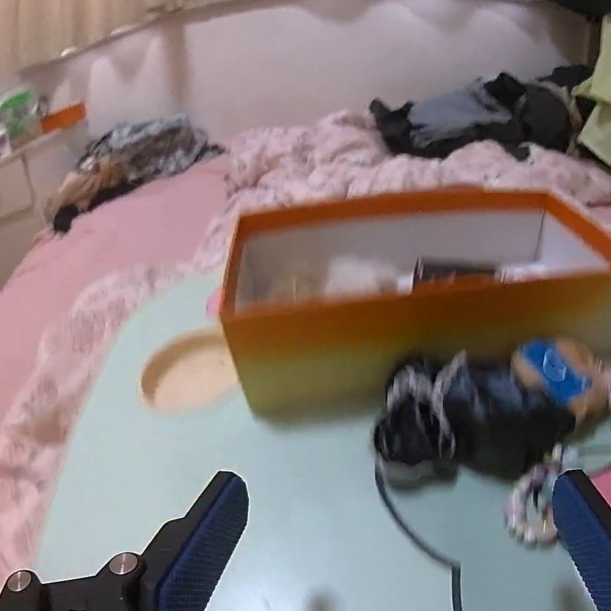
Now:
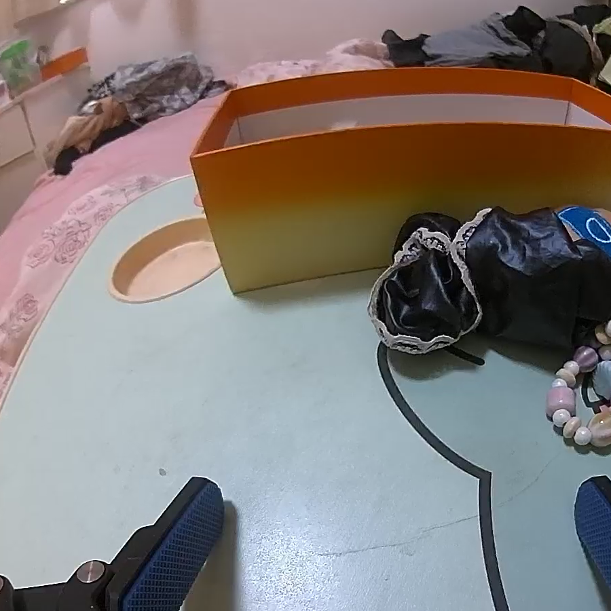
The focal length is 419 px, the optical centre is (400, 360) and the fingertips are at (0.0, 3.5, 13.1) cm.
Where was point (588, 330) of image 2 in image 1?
[537, 456]
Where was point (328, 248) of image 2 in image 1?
[331, 380]
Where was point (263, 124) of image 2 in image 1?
[269, 250]
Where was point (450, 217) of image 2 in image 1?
[432, 359]
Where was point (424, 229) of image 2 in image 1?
[411, 379]
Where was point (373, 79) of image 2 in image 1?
[366, 206]
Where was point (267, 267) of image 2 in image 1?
[281, 395]
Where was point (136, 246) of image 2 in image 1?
[158, 354]
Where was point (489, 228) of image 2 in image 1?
[461, 383]
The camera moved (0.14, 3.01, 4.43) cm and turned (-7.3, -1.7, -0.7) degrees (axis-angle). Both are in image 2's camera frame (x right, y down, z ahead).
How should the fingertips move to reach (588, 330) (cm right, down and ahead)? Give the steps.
Match in image 1: (537, 456)
Lens distortion: too large to triangulate
Depth ≈ 13.4 cm
Right of the camera ≈ 6.5 cm
Down from the camera ≈ -1.0 cm
Offset = (right, down, depth) - fingertips = (6.5, -1.0, 13.4) - (0.0, 3.5, 13.1) = (6.5, -4.5, 0.3) cm
Between the fingers? no
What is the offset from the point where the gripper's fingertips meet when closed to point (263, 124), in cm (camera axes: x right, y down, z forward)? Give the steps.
Match in image 1: (269, 250)
Lens distortion: too large to triangulate
Depth ≈ 21.9 cm
Right of the camera ≈ -8.4 cm
Down from the camera ≈ -14.6 cm
Offset = (right, down, depth) - fingertips = (-8.4, -14.6, 21.9) - (0.0, 3.5, 13.1) = (-8.4, -18.1, 8.8) cm
Between the fingers? no
